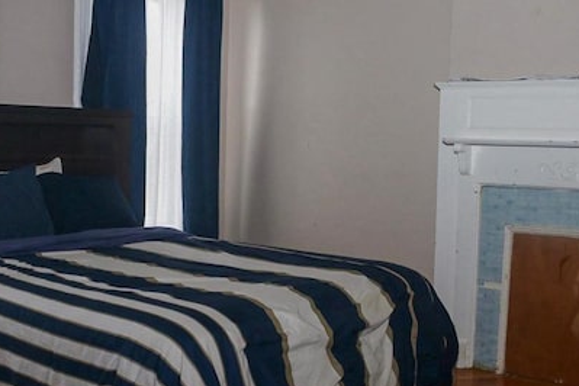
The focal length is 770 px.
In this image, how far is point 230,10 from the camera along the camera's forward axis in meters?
5.08

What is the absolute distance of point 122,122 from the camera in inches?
172

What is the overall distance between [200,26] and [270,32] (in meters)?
0.44

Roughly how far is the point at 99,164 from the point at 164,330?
2307mm

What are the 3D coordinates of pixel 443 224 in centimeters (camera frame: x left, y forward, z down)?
(-82, 407, 17)

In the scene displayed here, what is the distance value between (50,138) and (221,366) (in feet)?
7.74

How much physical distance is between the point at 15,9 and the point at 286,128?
1690 mm

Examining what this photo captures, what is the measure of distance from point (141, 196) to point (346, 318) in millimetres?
2232

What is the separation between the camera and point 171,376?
208 centimetres

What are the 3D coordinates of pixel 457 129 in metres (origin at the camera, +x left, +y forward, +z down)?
(-0.88, 3.99, -0.33)

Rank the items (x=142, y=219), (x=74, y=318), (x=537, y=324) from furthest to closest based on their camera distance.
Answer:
(x=142, y=219) > (x=537, y=324) > (x=74, y=318)

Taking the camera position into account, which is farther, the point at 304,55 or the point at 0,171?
the point at 304,55

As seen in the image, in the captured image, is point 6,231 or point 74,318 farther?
point 6,231

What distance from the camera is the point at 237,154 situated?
16.7ft

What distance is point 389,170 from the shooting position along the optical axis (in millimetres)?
4374

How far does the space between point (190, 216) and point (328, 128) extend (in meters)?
1.02

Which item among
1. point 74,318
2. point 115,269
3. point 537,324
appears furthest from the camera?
point 537,324

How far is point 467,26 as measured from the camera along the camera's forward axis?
399 cm

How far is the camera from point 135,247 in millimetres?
3461

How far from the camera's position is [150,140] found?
4.66 m

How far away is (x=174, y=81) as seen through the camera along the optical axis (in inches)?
188

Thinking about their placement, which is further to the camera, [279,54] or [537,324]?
[279,54]

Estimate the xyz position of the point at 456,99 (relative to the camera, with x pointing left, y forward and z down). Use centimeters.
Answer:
(-87, 400, -49)
